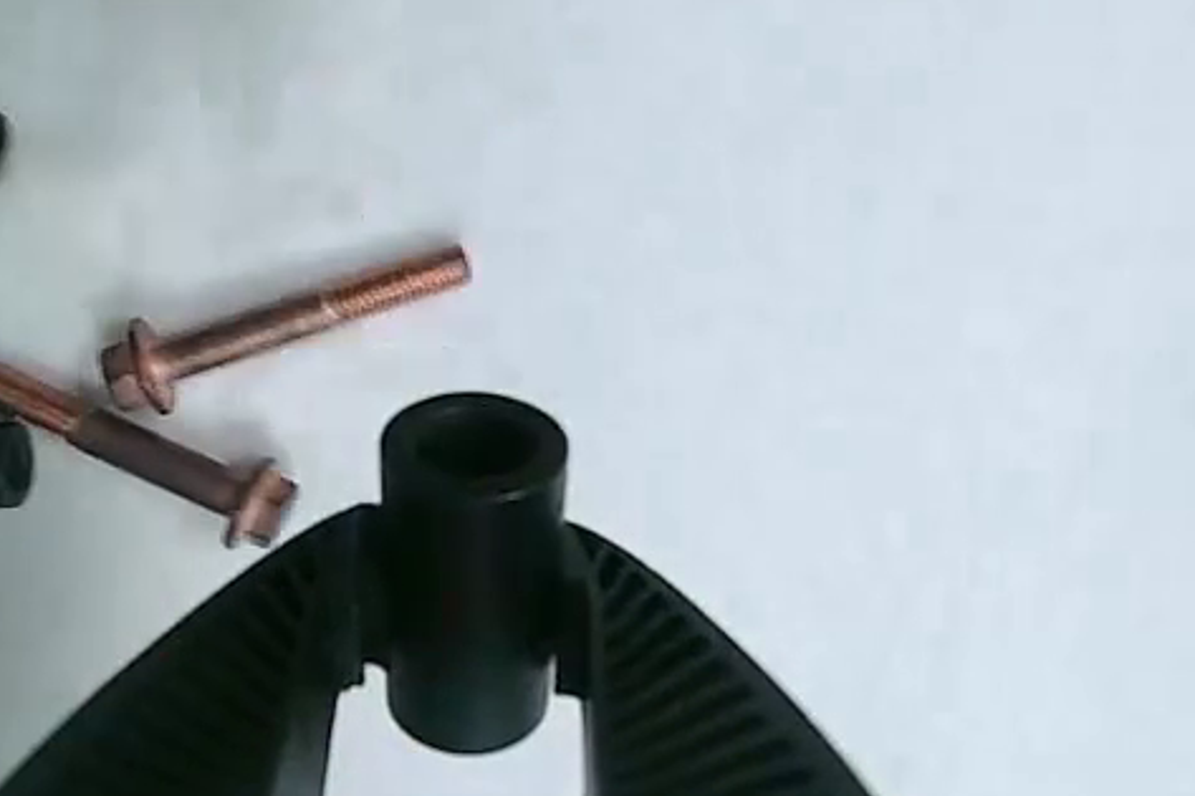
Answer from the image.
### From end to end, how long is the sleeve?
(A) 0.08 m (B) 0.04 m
B

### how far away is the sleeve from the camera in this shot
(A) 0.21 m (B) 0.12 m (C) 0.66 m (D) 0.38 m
B

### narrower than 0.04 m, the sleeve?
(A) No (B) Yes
B

